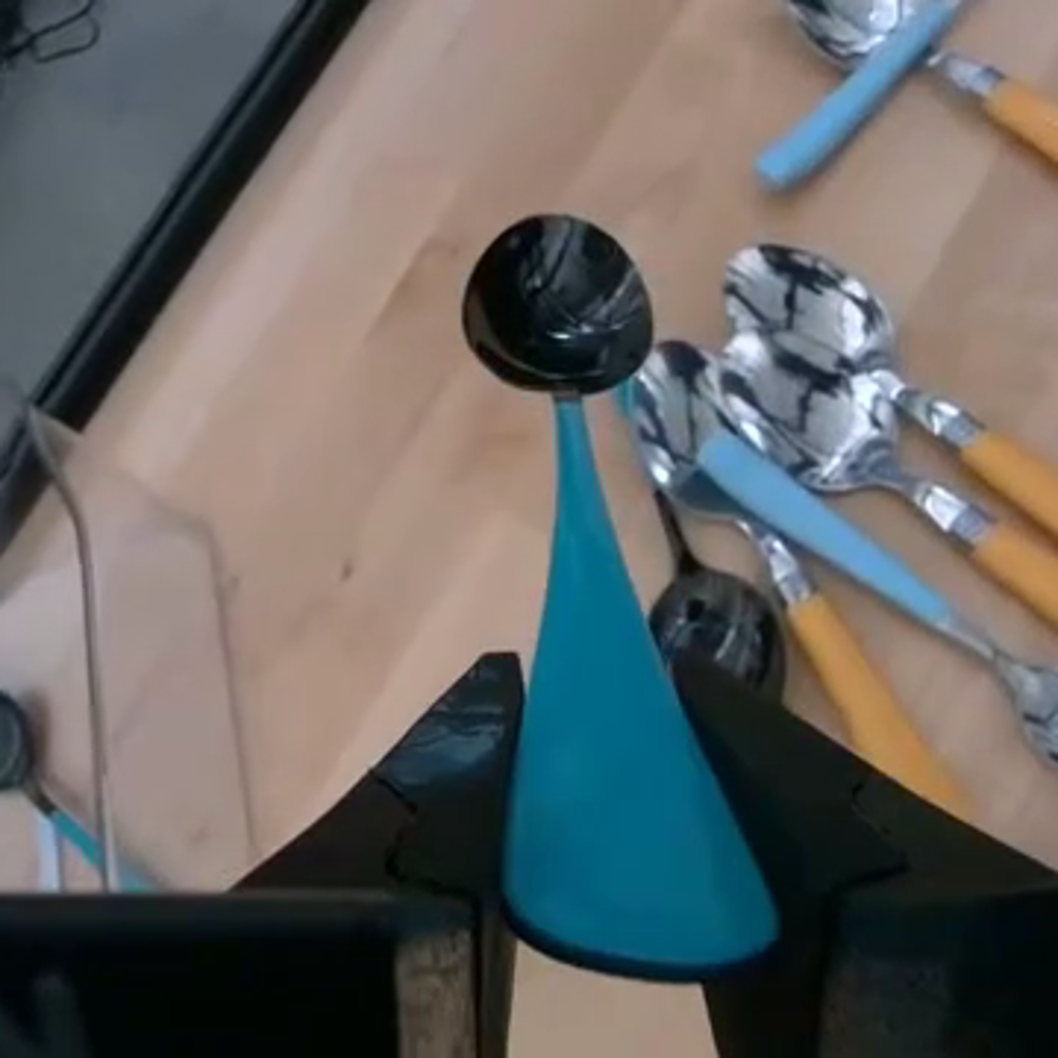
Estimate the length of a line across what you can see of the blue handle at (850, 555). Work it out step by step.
Actual size ≈ 8.7 cm
Endpoints: (707, 445), (940, 624)
Apparent size = √((940 − 707)² + (624 − 445)²) = 294 px
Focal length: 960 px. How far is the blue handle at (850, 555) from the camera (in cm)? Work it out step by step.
Distance from the camera = focal length × actual size ÷ apparent size = 960 × 8.7 ÷ 294 = 28.4 cm
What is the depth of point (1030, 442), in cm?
28.5
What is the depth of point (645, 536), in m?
0.321
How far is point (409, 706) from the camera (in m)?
0.335
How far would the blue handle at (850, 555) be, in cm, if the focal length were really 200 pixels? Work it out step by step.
Distance from the camera = focal length × actual size ÷ apparent size = 200 × 8.7 ÷ 294 = 5.9 cm
